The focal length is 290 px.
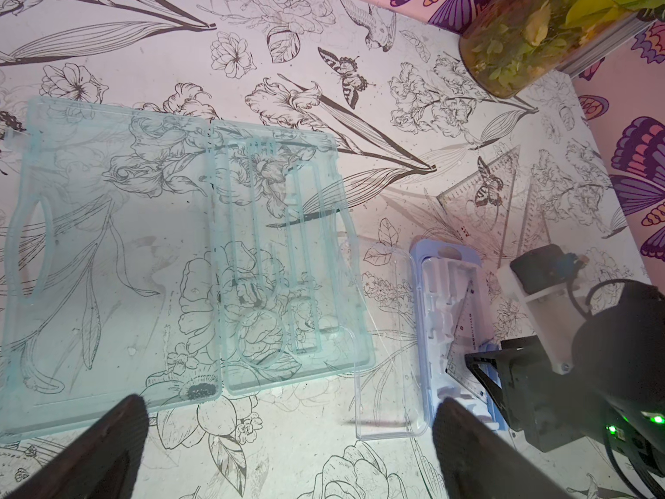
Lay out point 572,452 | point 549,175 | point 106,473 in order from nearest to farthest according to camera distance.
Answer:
point 106,473 → point 572,452 → point 549,175

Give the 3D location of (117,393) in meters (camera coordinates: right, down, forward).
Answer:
(-0.168, 0.105, 0.208)

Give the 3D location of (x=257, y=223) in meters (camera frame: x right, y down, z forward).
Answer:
(-0.080, -0.025, 0.298)

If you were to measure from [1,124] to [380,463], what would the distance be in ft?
1.47

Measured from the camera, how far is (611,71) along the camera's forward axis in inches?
27.22

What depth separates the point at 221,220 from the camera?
28.2 cm

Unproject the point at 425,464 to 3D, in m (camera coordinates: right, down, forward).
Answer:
(0.089, 0.200, 0.310)

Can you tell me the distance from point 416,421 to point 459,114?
43.3cm

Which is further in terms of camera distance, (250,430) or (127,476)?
(250,430)

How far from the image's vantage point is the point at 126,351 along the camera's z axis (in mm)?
218

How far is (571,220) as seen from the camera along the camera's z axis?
55.6 centimetres

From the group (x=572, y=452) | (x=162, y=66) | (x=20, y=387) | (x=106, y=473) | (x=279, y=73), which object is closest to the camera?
(x=106, y=473)

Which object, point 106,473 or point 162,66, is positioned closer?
point 106,473

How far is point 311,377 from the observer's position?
281 mm

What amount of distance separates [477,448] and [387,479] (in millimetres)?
261

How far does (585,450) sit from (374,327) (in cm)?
31.9

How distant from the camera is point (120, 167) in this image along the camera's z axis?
0.25 meters

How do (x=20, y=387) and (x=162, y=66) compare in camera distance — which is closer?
(x=20, y=387)

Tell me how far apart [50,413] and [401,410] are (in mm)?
303

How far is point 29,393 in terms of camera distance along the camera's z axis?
0.18 metres

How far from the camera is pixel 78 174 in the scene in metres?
0.23

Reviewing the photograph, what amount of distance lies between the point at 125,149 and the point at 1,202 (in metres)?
0.10

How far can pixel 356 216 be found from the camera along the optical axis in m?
0.36
